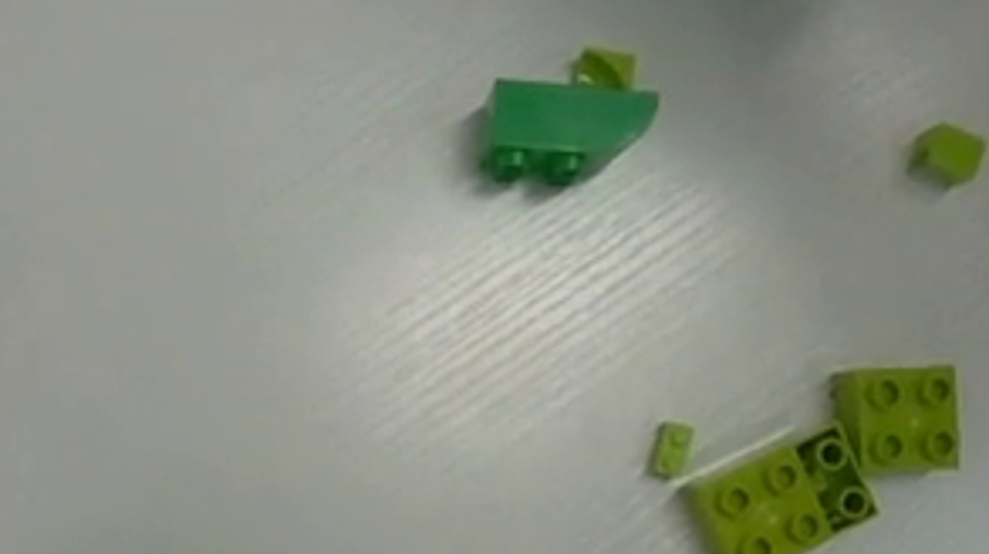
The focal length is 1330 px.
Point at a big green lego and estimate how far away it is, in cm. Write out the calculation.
Pixel: (896, 413)
Opposite edges: (842, 422), (957, 417)
Apparent span = sqrt((957 - 842)^2 + (422 - 417)^2) = 115 px
Real span ≈ 3.5 cm
Depth = focal length * real span / apparent span = 1330 * 3.5 / 115 = 40.5 cm
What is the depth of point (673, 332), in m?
0.41
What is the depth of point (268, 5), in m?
0.39
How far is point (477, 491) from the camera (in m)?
0.40
